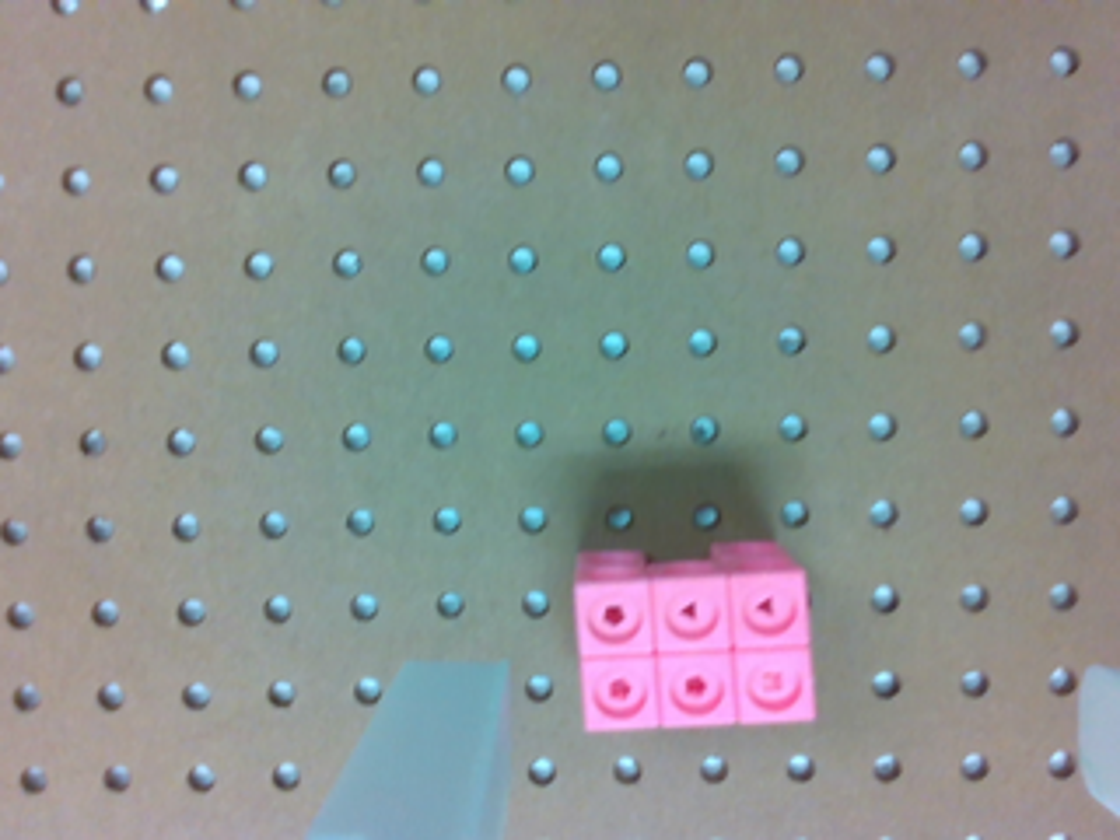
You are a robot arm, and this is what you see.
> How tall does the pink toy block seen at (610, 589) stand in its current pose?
4.0 cm
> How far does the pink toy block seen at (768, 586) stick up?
4.0 cm
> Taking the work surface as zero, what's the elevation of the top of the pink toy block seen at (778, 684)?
4.1 cm
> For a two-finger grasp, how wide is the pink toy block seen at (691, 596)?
1.8 cm
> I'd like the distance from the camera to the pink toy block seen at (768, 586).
27.3 cm
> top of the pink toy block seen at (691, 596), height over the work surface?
4.0 cm
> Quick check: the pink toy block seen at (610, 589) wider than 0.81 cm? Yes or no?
yes
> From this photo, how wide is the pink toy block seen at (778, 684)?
1.9 cm
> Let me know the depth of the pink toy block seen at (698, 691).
27.8 cm
